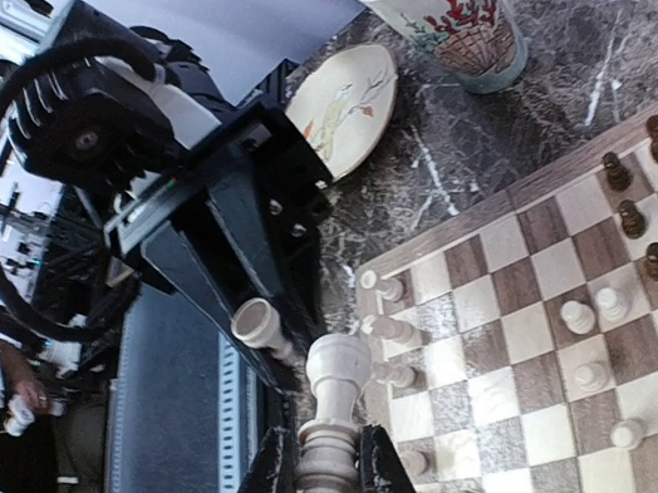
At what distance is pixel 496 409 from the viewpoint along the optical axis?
22.8cm

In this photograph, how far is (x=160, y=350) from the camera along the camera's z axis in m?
0.63

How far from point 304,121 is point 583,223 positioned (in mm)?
381

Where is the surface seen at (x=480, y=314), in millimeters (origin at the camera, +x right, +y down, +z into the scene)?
(95, 43, 259)

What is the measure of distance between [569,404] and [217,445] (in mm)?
378

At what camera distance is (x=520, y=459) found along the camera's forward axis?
0.20m

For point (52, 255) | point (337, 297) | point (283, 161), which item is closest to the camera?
point (283, 161)

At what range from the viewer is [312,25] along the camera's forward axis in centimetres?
61.8

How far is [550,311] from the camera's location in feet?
0.74

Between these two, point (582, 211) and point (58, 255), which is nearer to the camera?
point (582, 211)

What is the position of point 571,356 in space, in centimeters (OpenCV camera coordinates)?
(13.3, 6.2, 20.6)

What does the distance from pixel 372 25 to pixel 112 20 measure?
0.41 metres

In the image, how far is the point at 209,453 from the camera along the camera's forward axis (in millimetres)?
447

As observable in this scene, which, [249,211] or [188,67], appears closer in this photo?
[249,211]

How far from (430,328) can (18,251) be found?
12.488ft

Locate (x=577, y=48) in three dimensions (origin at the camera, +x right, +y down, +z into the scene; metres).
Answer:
(0.203, -0.159, 0.284)

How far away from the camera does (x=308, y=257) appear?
19.2 cm

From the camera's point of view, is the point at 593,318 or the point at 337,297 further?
the point at 337,297

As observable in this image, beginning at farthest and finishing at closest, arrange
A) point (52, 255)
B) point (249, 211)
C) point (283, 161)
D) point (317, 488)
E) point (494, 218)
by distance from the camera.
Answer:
point (52, 255)
point (494, 218)
point (283, 161)
point (249, 211)
point (317, 488)

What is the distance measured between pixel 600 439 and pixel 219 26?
0.70 m

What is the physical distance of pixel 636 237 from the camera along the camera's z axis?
0.20m

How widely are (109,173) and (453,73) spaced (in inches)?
11.50

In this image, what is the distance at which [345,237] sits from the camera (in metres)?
0.41
